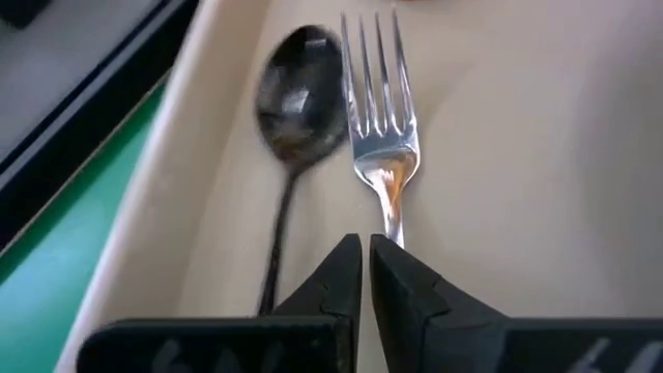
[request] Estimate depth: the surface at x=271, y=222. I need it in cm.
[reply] ~13.3cm
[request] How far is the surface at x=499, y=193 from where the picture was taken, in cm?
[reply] ~11.9cm
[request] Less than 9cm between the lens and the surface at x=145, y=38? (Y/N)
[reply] N
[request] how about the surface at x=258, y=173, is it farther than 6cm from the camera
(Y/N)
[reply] Y
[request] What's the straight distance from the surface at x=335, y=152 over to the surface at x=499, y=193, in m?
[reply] ~0.063m
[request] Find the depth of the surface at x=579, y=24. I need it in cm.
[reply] ~13.8cm
